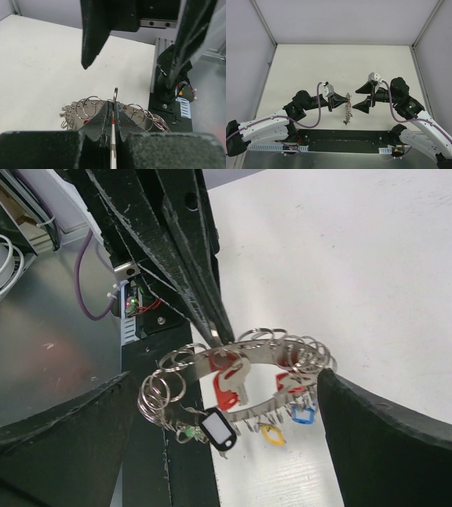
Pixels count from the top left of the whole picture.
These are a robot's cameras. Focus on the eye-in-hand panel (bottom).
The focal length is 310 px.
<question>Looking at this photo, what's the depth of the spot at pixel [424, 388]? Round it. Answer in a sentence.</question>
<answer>The spot at pixel [424, 388] sits about 37 cm away.</answer>
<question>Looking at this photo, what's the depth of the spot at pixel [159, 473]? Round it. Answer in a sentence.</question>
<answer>The spot at pixel [159, 473] sits about 40 cm away.</answer>
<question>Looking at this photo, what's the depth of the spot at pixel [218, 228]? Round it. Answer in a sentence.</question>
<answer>The spot at pixel [218, 228] sits about 62 cm away.</answer>
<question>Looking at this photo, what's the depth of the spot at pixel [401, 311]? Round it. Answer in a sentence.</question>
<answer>The spot at pixel [401, 311] sits about 43 cm away.</answer>
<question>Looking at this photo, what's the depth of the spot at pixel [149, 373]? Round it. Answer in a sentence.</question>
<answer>The spot at pixel [149, 373] sits about 48 cm away.</answer>
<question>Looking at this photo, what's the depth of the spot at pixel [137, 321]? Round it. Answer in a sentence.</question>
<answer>The spot at pixel [137, 321] sits about 54 cm away.</answer>
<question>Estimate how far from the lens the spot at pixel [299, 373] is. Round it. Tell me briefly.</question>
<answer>Approximately 19 cm.</answer>
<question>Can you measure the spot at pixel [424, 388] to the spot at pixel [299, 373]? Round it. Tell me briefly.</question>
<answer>Looks like 27 cm.</answer>
